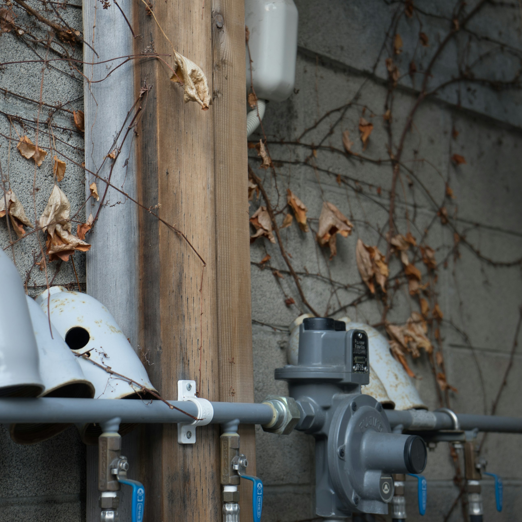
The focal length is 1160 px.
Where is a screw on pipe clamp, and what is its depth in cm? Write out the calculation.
Location: (202, 411)
Endpoints: (192, 380), (192, 443)
Span in pixels = 443 - 380 = 63 px
Actual span ≈ 7.2 cm
Depth = focal length × actual span / span in pixels = 1160 × 7.2 / 63 = 132.6 cm
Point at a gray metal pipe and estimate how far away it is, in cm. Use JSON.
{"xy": [85, 411], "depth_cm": 119.7}
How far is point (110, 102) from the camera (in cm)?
143.6
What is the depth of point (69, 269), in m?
1.431
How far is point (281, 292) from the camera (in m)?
1.722
